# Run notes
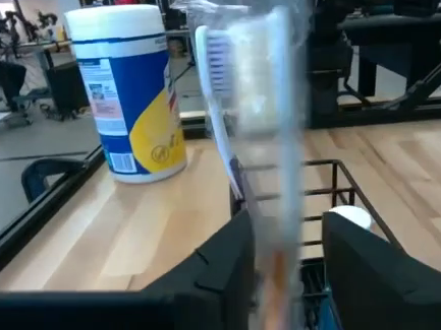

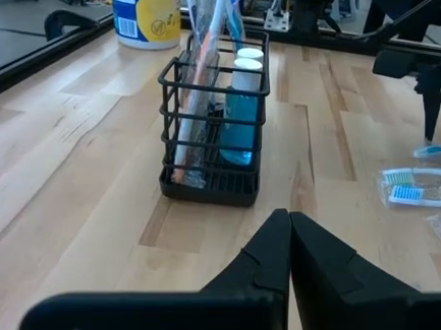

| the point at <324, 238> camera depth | 8 cm |
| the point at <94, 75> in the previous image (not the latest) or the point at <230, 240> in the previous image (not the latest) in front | The point at <230, 240> in the previous image (not the latest) |
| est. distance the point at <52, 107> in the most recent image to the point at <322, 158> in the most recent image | 24 cm |
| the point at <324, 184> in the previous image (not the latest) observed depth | 36 cm |
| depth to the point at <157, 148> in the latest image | 26 cm |
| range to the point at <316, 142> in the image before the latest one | 48 cm |
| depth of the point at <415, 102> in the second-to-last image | 50 cm |
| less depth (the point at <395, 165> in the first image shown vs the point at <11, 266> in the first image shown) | The point at <11, 266> in the first image shown |
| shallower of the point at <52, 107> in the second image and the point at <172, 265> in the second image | The point at <172, 265> in the second image |
